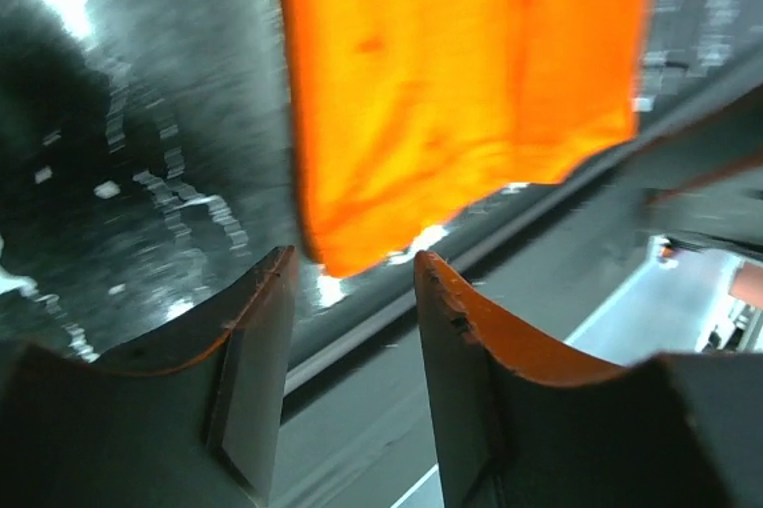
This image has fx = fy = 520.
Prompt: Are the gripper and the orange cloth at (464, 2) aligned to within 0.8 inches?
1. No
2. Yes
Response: 1.

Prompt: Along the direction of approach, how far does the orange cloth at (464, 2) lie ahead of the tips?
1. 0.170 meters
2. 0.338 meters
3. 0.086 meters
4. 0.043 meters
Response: 3.

